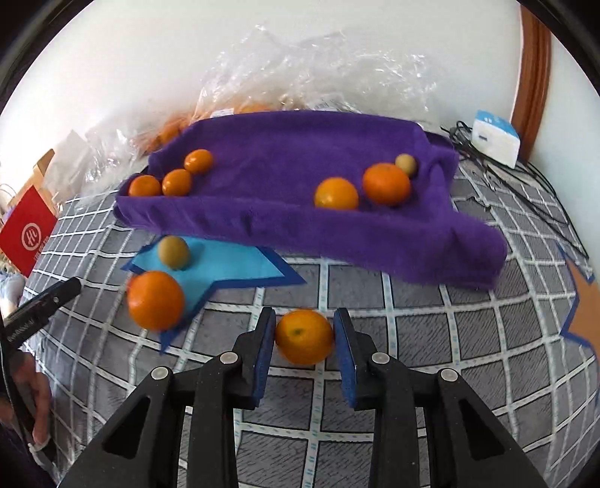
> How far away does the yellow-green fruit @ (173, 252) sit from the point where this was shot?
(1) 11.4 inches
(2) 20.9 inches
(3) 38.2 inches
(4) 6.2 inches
(4) 6.2 inches
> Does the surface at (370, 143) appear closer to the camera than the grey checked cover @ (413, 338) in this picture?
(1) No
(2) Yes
(1) No
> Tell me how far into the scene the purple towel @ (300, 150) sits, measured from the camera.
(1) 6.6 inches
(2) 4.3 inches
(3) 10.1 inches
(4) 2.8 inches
(3) 10.1 inches
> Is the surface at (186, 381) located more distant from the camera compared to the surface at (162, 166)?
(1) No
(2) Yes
(1) No
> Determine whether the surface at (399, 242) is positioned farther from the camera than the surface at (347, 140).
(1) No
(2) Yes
(1) No
